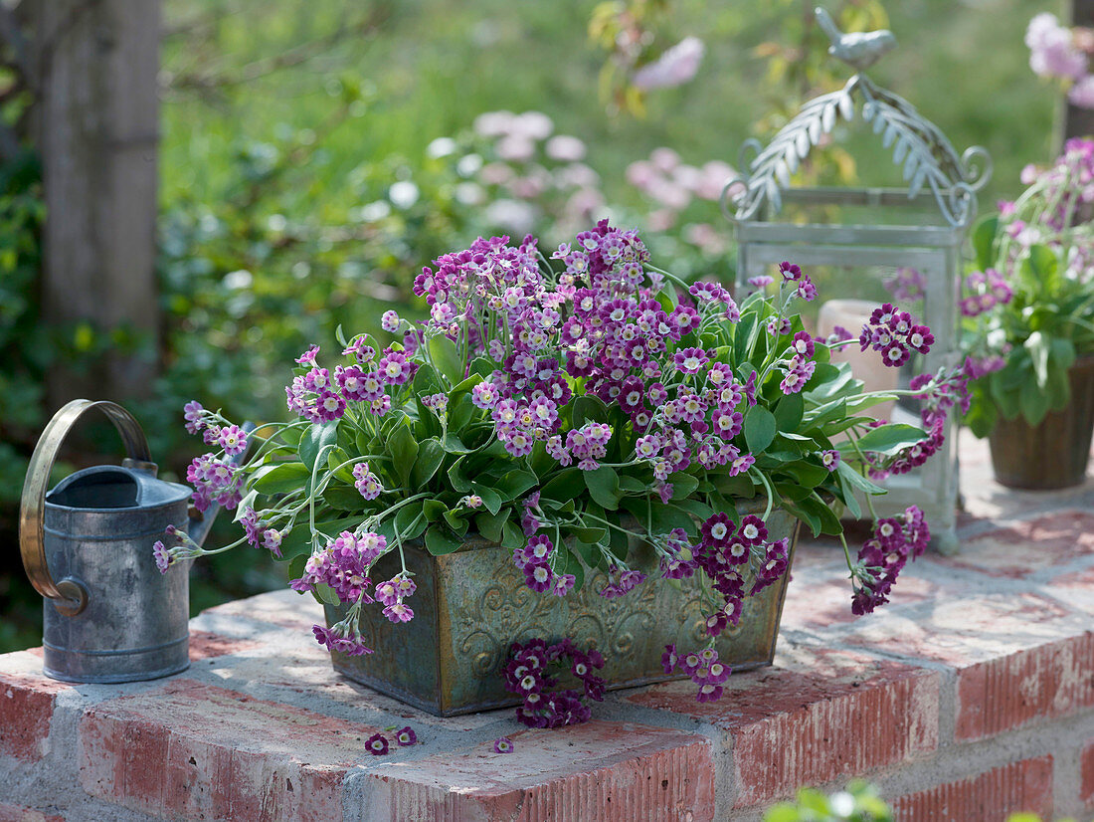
Pick the farther one: the metal lantern or the potted auricula plant at (569, 478).
Probably the metal lantern.
From the camera, how far is the metal watering can in feet?
It's 4.2 ft away.
Determine the distance from the metal watering can at (106, 559) to the potted auricula plant at (569, 478). Answer in feet.
I get 1.1 ft.
Which of the two, the point at (839, 286) or the point at (437, 569), is further from the camera?
That would be the point at (839, 286).
